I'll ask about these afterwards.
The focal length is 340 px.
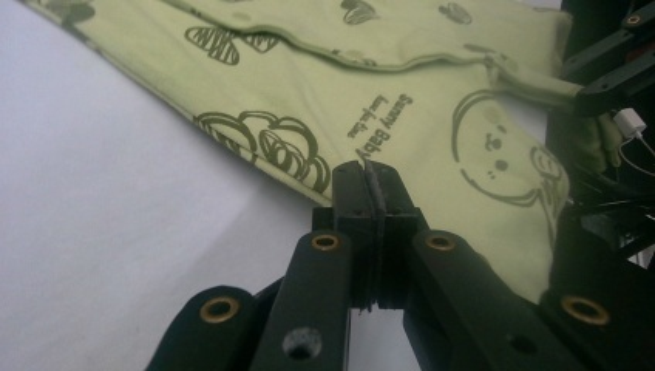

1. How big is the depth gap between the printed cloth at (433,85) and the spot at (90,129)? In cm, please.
5.5 centimetres
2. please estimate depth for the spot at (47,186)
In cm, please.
11.3 centimetres
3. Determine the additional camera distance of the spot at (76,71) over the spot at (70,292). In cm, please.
4.1 centimetres
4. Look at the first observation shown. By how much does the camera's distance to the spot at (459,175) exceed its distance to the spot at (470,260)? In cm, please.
8.7 centimetres
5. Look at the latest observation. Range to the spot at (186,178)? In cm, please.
12.7 centimetres
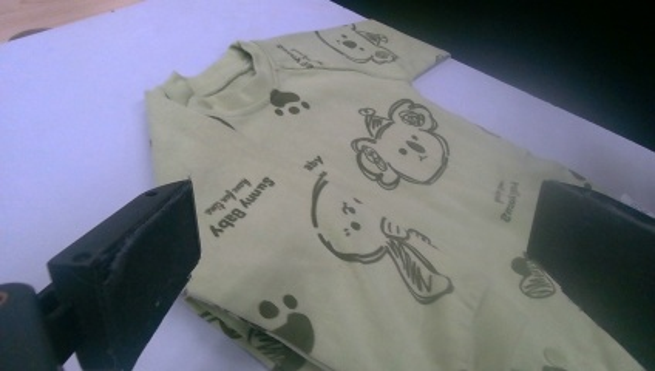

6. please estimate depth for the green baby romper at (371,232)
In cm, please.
18.8 centimetres
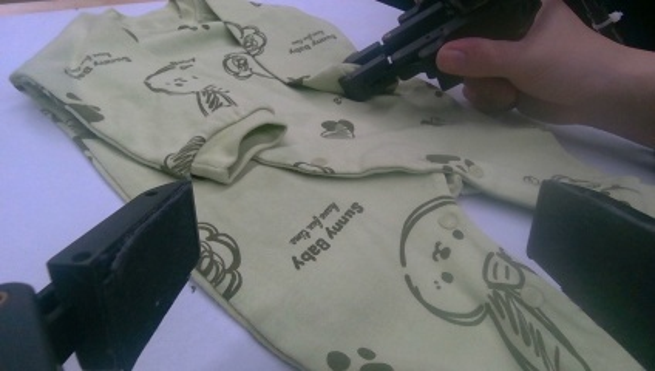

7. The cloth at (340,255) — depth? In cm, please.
15.5 centimetres
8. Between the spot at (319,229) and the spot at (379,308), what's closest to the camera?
the spot at (379,308)
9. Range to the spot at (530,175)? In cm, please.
22.1 centimetres
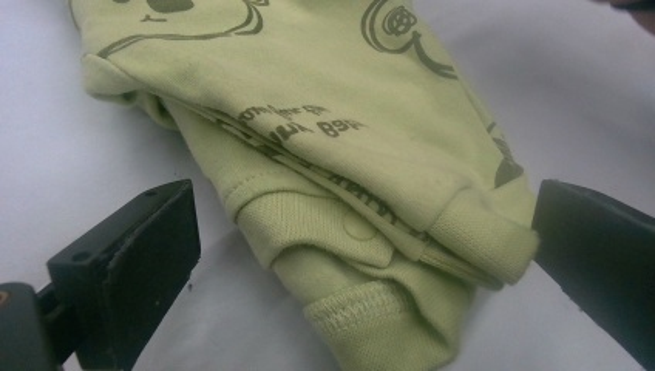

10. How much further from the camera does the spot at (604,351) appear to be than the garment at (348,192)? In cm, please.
2.9 centimetres
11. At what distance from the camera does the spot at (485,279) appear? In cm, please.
7.8 centimetres
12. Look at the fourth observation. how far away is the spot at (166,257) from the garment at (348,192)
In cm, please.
4.5 centimetres
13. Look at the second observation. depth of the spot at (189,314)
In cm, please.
14.2 centimetres
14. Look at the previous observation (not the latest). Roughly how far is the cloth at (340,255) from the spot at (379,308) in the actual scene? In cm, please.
2.9 centimetres
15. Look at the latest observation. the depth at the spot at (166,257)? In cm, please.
7.1 centimetres
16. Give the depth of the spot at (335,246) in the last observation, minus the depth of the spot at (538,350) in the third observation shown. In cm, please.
-4.7 centimetres
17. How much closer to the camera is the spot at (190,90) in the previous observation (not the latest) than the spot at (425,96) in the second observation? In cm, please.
6.8 centimetres
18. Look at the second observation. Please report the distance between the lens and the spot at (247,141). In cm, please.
21.3 centimetres
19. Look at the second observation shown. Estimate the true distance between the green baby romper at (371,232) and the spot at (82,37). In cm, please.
25.6 centimetres
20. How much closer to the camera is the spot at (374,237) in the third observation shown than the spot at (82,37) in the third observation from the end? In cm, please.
8.4 centimetres
